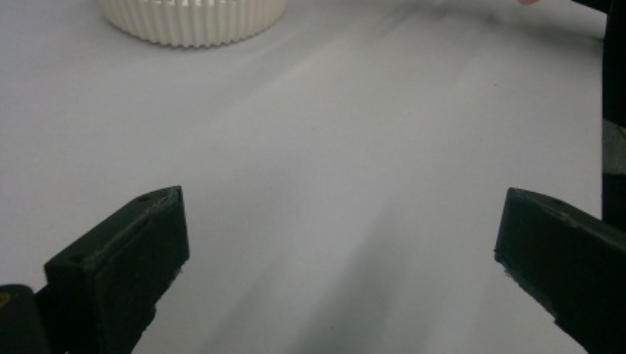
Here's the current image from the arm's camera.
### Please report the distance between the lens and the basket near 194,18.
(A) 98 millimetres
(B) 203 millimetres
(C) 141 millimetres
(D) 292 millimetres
(B)

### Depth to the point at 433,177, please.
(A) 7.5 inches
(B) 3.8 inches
(A)

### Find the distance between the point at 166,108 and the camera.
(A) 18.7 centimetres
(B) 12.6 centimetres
(A)

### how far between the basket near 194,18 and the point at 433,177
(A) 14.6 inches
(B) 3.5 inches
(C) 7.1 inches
(C)

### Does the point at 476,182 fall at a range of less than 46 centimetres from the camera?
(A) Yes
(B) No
(A)

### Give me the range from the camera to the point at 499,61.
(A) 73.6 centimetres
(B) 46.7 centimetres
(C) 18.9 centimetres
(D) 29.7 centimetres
(D)

